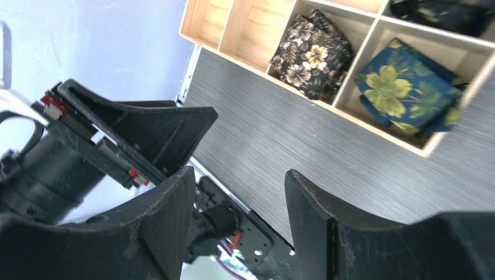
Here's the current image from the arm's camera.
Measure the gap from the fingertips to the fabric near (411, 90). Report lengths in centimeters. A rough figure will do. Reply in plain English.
About 20 cm.

